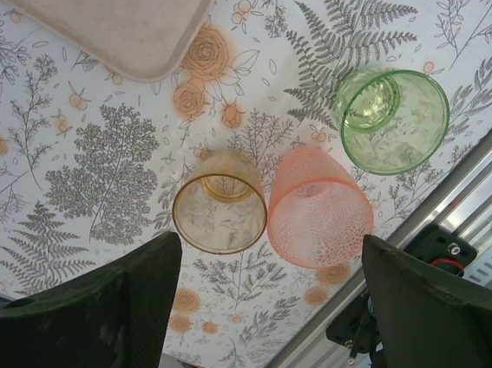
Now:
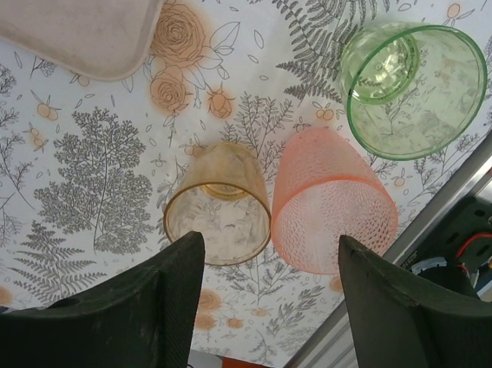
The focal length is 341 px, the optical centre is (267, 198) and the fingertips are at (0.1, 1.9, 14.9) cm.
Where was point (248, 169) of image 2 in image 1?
[251, 171]
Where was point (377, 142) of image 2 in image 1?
[361, 158]
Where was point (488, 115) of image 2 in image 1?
[451, 155]
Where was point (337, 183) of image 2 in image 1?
[328, 184]
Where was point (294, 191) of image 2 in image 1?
[291, 187]
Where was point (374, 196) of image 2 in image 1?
[356, 205]
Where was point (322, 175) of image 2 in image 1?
[316, 176]
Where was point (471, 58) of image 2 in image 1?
[439, 100]
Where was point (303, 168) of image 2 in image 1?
[300, 171]
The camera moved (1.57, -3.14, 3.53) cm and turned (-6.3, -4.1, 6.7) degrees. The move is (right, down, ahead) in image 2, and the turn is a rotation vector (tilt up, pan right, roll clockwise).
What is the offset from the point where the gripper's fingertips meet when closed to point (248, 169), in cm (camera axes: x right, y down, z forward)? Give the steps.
Match in image 1: (251, 171)
Lens distortion: small
Corrected for the turn = (251, 171) rotated by (6.3, 4.1, -6.7) degrees = (270, 134)
Shift in y = 134 - 169 = -35 px
Pixels from centre = 134 - 198 = -64 px
Depth = (focal length * move down - pixels from centre * move ahead) / shift = (341 * (-3.14) - (-64) * 3.53) / (-35) = (-1070.74 - (-225.92)) / (-35) = -844.82 / (-35) = 24.1 cm
Right of the camera = (x - centre x) * depth / focal length = (248 - 267) * 24.1 / 341 = -1.3 cm
Down from the camera = (y - centre y) * depth / focal length = (169 - 198) * 24.1 / 341 = -2.0 cm
Offset = (right, down, depth) - fingertips = (-1.3, -2.0, 24.1) - (0.1, 1.9, 14.9) = (-1.4, -3.9, 9.2) cm
If I closed now, would that point be between the fingertips? no
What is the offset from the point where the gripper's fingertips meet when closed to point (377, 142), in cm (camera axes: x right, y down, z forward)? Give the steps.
Match in image 1: (361, 158)
Lens distortion: small
Corrected for the turn = (361, 158) rotated by (6.3, 4.1, -6.7) degrees = (382, 105)
Shift in y = 105 - 142 = -37 px
Pixels from centre = 105 - 198 = -93 px
Depth = (focal length * move down - pixels from centre * move ahead) / shift = (341 * (-3.14) - (-93) * 3.53) / (-37) = (-1070.74 - (-328.29)) / (-37) = -742.45 / (-37) = 20.1 cm
Right of the camera = (x - centre x) * depth / focal length = (377 - 267) * 20.1 / 341 = 6.5 cm
Down from the camera = (y - centre y) * depth / focal length = (142 - 198) * 20.1 / 341 = -3.3 cm
Offset = (right, down, depth) - fingertips = (6.5, -3.3, 20.1) - (0.1, 1.9, 14.9) = (6.4, -5.2, 5.2) cm
If I closed now, would that point be between the fingertips? no
